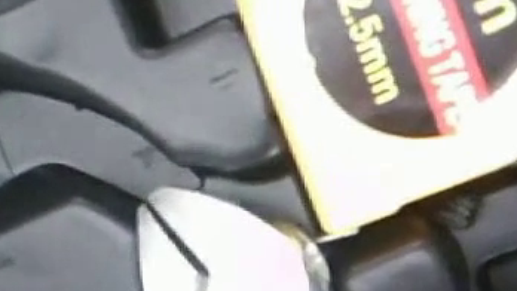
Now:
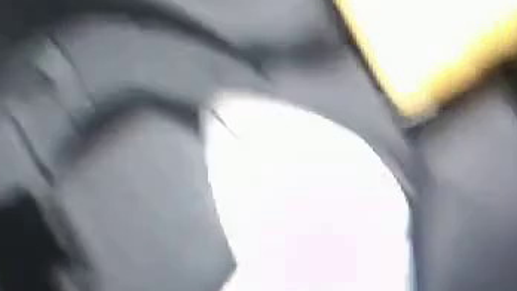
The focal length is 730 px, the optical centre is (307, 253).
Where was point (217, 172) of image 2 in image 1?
[140, 266]
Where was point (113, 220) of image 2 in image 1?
out of view
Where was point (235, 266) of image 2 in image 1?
out of view
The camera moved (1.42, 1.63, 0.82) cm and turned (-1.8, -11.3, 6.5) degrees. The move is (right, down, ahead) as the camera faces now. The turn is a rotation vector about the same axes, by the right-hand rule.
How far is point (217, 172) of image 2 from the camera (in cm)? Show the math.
In image 1: (140, 266)
Lens distortion: small
With the camera's turn undone = (140, 266) rotated by (1.8, 11.3, -6.5) degrees = (288, 253)
Shift in y = 253 − 172 = 81 px
Pixels from centre = 253 − 253 = 0 px
Depth = (focal length × move down − pixels from centre × move ahead) / shift = (730 × 1.63 − 0 × 0.82) / 81 = (1189.9 − 0) / 81 = 1189.9 / 81 = 14.7 cm
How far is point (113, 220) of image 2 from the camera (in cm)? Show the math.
In image 1: out of view, so can't triangulate
Depth ≈ 16.0 cm
